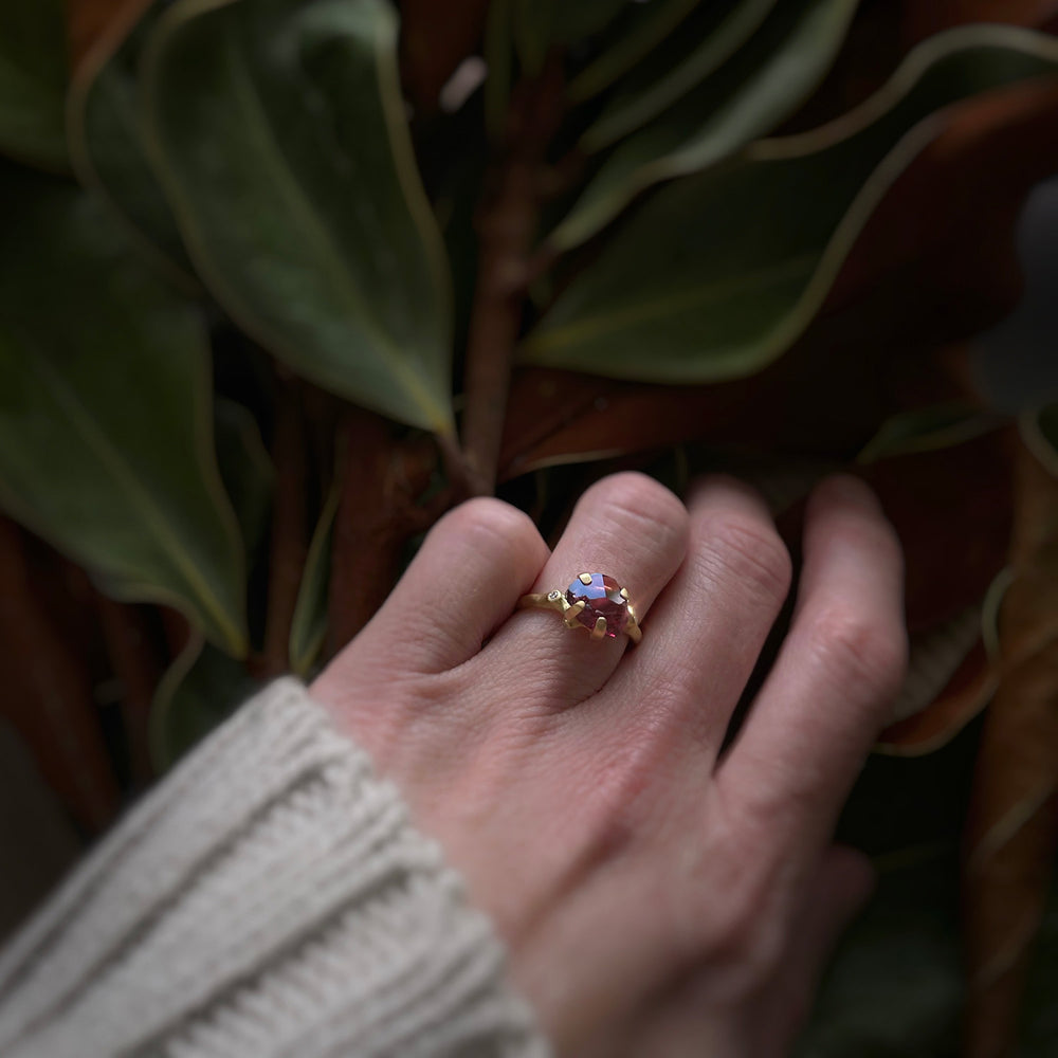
Operator: how long is the ring at pixel column 590, row 606 actually, not in the image
Give it in millimetres. Answer in JSON.
Robot: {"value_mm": 21}
